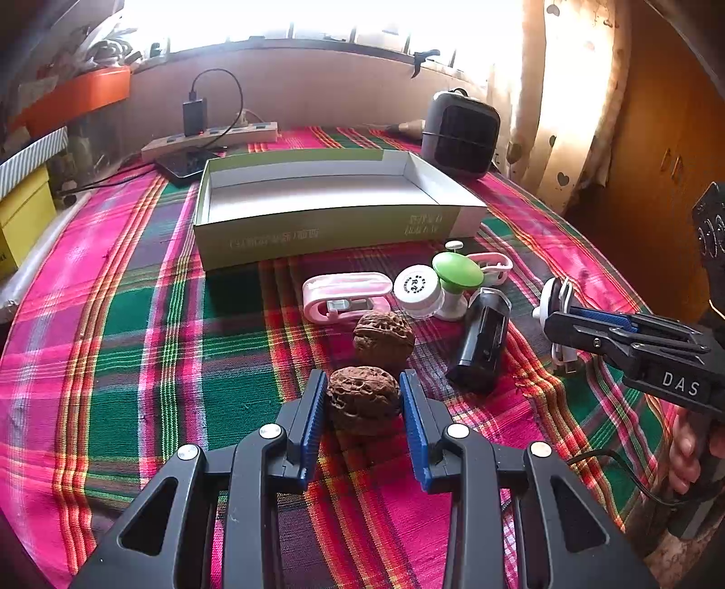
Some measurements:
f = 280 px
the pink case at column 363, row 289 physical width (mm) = 26
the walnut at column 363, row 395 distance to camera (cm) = 10.1
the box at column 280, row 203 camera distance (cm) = 23.8
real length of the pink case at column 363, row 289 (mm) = 42
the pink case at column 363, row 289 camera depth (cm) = 14.6
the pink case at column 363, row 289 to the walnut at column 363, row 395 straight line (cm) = 6.2
